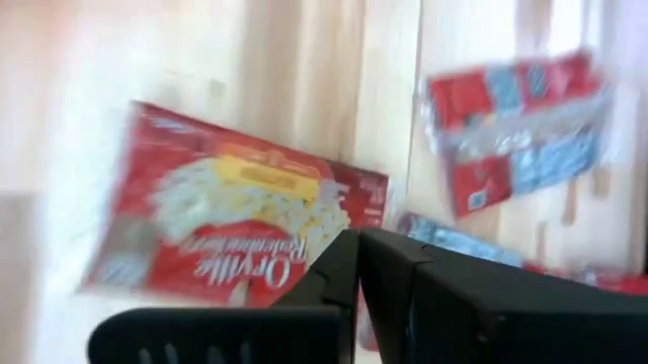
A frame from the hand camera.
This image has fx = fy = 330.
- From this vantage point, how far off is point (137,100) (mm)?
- roughly 195 mm
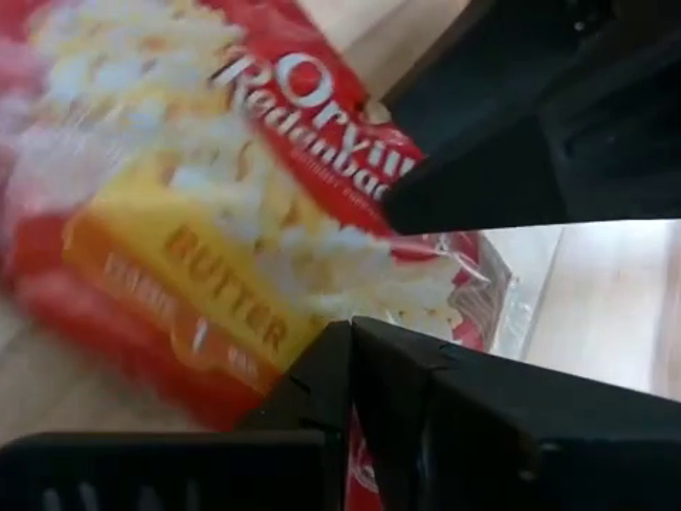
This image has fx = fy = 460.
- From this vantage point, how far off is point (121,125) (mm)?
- roughly 89 mm
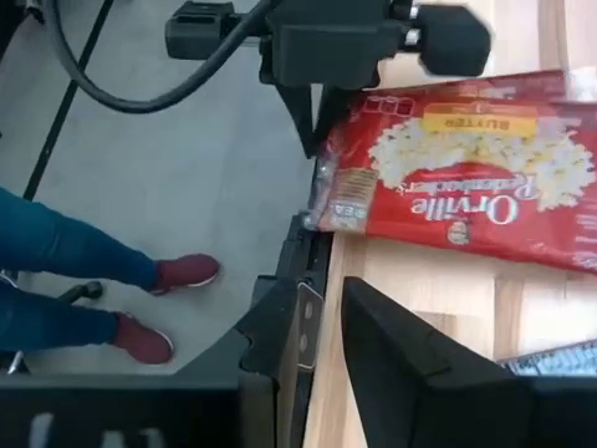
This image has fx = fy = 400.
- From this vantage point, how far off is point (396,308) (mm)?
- roughly 86 mm
